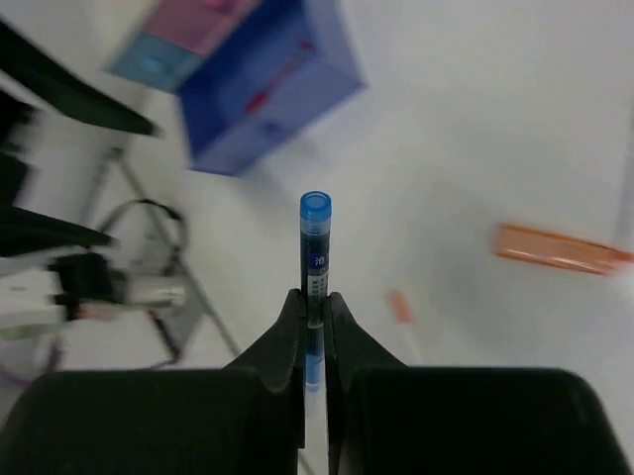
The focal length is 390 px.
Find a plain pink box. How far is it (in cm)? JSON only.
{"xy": [196, 25], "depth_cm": 40.2}
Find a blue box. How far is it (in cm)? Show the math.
Position in the image: (287, 56)
Opposite edges: (187, 132), (340, 24)
Apparent size = sqrt((340 - 187)^2 + (132 - 24)^2) = 187 px
Real size: about 22.1 cm
Depth = focal length * real size / apparent size = 390 * 22.1 / 187 = 46.1 cm
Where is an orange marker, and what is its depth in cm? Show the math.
Position in the image: (518, 242)
Opposite edges: (560, 267), (567, 236)
Apparent size = sqrt((567 - 560)^2 + (267 - 236)^2) = 32 px
Real size: about 2.4 cm
Depth = focal length * real size / apparent size = 390 * 2.4 / 32 = 29.2 cm
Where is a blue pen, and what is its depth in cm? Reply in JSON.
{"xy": [315, 205], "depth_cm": 10.9}
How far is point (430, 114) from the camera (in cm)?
37.3
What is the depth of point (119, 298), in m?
0.521
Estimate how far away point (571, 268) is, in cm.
29.0
